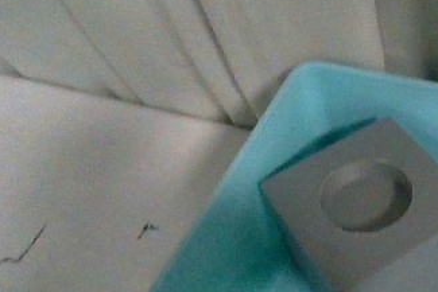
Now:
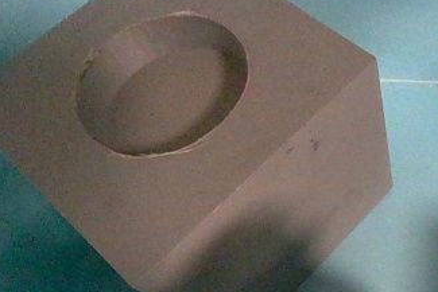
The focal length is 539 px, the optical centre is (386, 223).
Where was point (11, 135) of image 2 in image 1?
[285, 207]
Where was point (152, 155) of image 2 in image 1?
[356, 233]
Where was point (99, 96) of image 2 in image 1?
[330, 195]
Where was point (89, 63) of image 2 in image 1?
[330, 176]
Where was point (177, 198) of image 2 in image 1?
[366, 257]
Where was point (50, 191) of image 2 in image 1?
[302, 240]
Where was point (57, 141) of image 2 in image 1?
[308, 216]
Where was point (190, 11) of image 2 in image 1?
[386, 159]
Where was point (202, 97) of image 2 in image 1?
[384, 207]
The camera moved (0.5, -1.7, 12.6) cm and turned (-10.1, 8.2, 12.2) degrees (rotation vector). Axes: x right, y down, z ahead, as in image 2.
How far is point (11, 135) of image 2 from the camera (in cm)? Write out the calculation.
In image 1: (285, 207)
Lens distortion: too large to triangulate
Estimated depth ~ 15.1 cm
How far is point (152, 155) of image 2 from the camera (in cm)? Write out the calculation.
In image 1: (356, 233)
Lens distortion: small
With the camera's turn undone = (356, 233) rotated by (10.1, -8.2, -12.2) degrees = (270, 152)
Parallax in x = 270 - 152 = 118 px
Pixels from centre = 270 - 386 = -116 px
Depth = (focal length * move right - pixels from centre * move ahead) / parallax = (539 * 0.5 - (-116) * 12.6) / 118 = (269.5 - (-1461.6)) / 118 = 1731.1 / 118 = 14.7 cm
